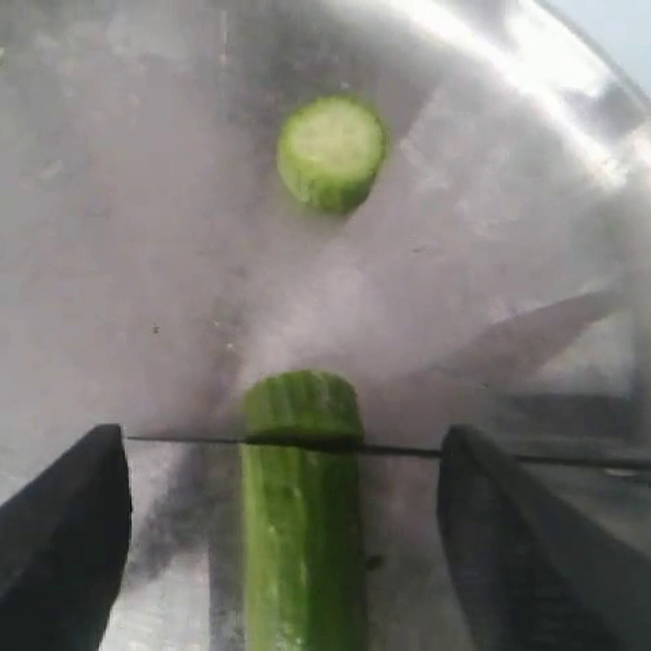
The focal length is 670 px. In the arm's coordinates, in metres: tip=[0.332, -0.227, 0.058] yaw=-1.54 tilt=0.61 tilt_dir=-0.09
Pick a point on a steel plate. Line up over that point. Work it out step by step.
Steel plate: pixel (48, 271)
Spot straight below the gripper: (280, 472)
Gap right in the picture ≈ -0.054 m
Gap up in the picture ≈ 0.047 m
Picture right, in the arm's axes = (cos(yaw), sin(yaw)) = (cos(-1.54), sin(-1.54)) = (0.031, -1.000)
Picture up, in the arm's axes = (-sin(yaw), cos(yaw)) = (1.000, 0.031)
Move = gap right × picture right + gap up × picture up = -0.054 × (0.031, -1.000) + 0.047 × (1.000, 0.031) = (0.045, 0.055) m
New position = tip + move = (0.332, -0.227) + (0.045, 0.055) = (0.377, -0.172) m
Distance to move = √(0.045² + 0.055²) = 0.071 m
Lined up before the move (within 0.02 m)? 0.071 ≥ 0.02, so no
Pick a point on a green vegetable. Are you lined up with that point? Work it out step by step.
Green vegetable: pixel (305, 528)
Spot straight below the gripper: (280, 472)
Gap right in the picture ≈ 0.005 m
Gap up in the picture ≈ -0.010 m
Picture right, in the arm's axes = (cos(yaw), sin(yaw)) = (cos(-1.54), sin(-1.54)) = (0.031, -1.000)
Picture up, in the arm's axes = (-sin(yaw), cos(yaw)) = (1.000, 0.031)
Move = gap right × picture right + gap up × picture up = 0.005 × (0.031, -1.000) + (-0.010) × (1.000, 0.031) = (-0.010, -0.005) m
New position = tip + move = (0.332, -0.227) + (-0.010, -0.005) = (0.322, -0.232) m
Distance to move = √((-0.010)² + (-0.005)²) = 0.011 m
Lined up (within 0.02 m)? 0.011 < 0.02, so yes
